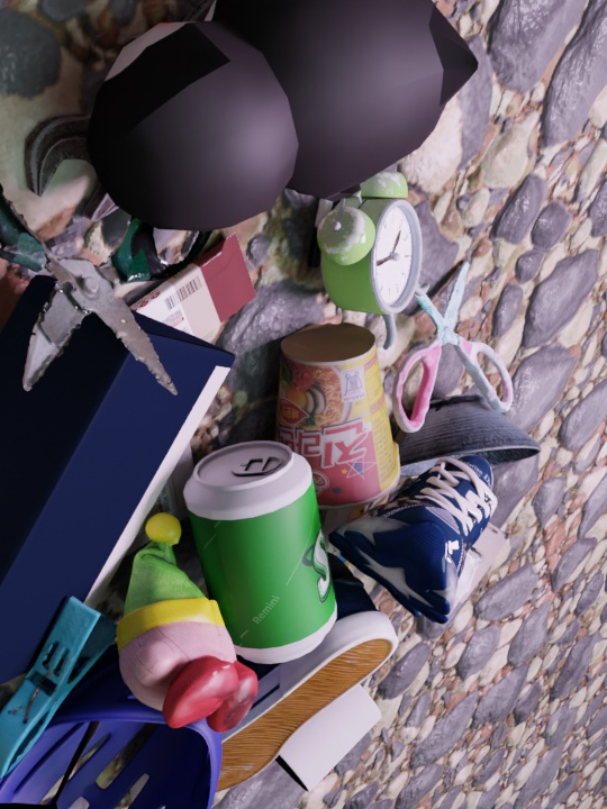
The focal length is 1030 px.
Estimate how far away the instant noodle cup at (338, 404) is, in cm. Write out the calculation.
Endpoints: (314, 324), (352, 506)
Physical size ≈ 13.6 cm
Size in pixels = sqrt((352 - 314)^2 + (506 - 324)^2) = 186 px
Distance = focal length * physical size / size in pixels = 1030 * 13.6 / 186 = 75.3 cm
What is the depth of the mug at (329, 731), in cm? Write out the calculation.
Endpoints: (290, 774), (369, 695)
Physical size ≈ 10.8 cm
Size in pixels = sqrt((369 - 290)^2 + (774 - 695)^2) = 112 px
Distance = focal length * physical size / size in pixels = 1030 * 10.8 / 112 = 99.3 cm
